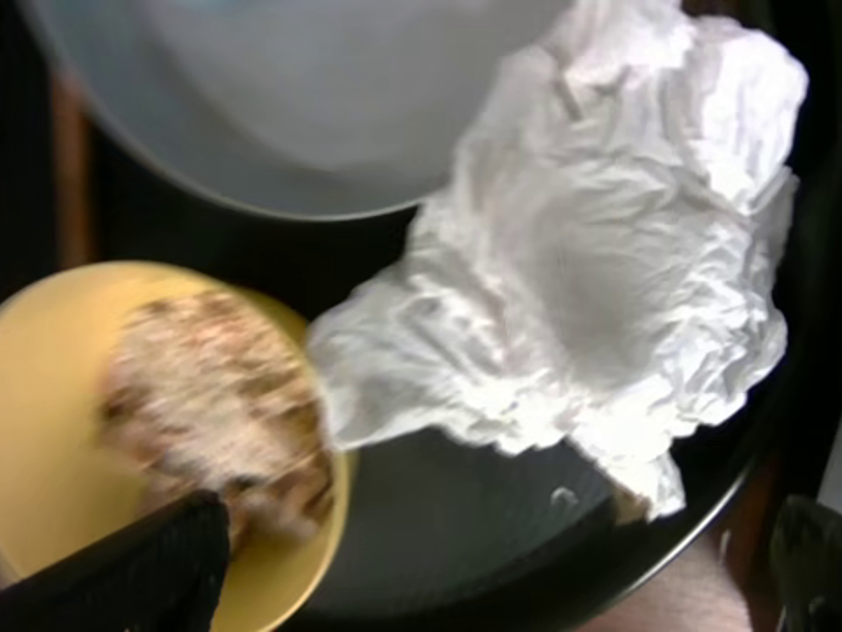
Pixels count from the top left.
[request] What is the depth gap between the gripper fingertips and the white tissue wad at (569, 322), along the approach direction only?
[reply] 2.5in
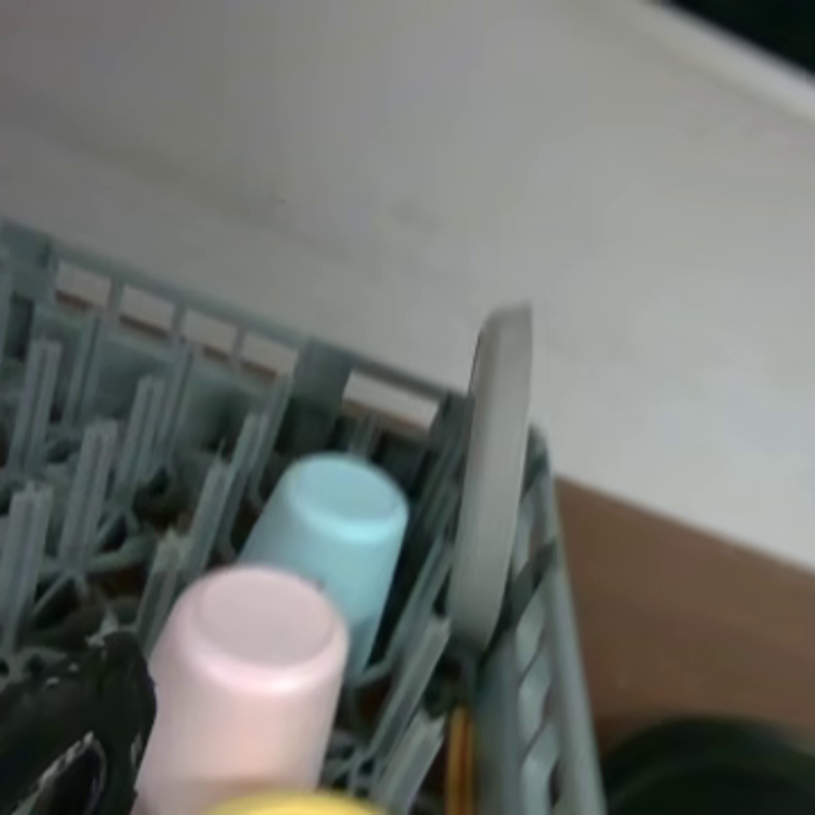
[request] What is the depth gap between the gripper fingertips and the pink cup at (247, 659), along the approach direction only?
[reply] 3.7in
